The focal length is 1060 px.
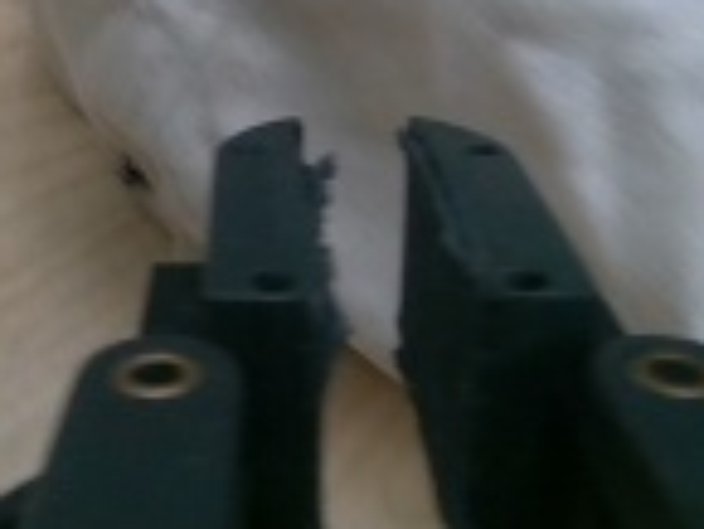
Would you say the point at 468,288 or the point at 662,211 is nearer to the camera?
the point at 468,288

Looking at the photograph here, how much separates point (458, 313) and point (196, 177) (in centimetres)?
6.9

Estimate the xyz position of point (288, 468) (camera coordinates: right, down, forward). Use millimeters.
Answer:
(-5, 15, 81)

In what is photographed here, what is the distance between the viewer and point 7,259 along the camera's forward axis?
179 millimetres

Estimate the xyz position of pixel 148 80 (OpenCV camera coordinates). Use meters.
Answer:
(-0.029, -0.026, 0.144)

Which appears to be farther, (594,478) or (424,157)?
(424,157)

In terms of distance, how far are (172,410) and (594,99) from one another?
7.0 centimetres

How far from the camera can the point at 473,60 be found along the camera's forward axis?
0.112m

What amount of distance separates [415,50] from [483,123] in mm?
11

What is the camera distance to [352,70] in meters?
0.123

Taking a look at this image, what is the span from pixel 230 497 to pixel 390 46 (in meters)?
0.065

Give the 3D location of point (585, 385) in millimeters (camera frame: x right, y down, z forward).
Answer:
(16, 8, 76)

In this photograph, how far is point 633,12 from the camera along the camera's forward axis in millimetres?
119

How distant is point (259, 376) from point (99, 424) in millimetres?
14

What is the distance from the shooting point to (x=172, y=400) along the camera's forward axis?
0.070 meters

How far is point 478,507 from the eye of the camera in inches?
3.27

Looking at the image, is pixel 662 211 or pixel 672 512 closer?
pixel 672 512

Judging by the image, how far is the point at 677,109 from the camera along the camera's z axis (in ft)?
0.386

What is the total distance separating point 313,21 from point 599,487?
0.221 feet

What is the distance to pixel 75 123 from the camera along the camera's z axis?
197mm

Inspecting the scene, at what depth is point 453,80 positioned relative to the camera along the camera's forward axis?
110 mm
